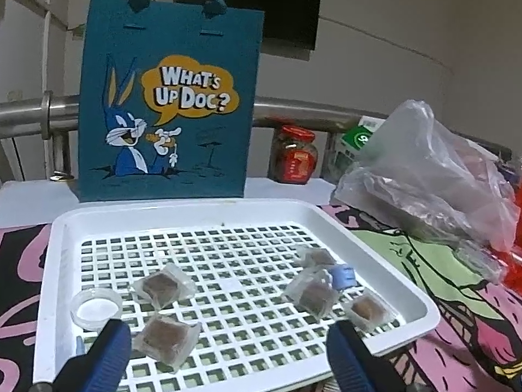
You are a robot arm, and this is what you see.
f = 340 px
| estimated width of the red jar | 8.8 centimetres. |
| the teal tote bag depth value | 43.6 centimetres. |
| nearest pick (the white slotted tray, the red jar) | The white slotted tray. |
